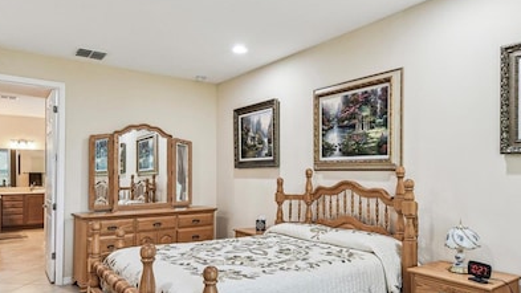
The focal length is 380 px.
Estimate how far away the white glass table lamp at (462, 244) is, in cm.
266.0
